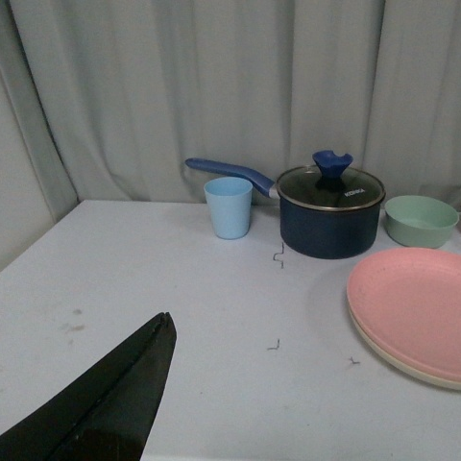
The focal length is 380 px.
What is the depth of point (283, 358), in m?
0.41
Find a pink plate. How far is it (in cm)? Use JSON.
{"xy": [424, 303], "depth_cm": 48.5}
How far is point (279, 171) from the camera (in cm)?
67.1
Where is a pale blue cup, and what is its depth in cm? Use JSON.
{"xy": [227, 194], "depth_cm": 63.3}
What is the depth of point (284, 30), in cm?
54.7
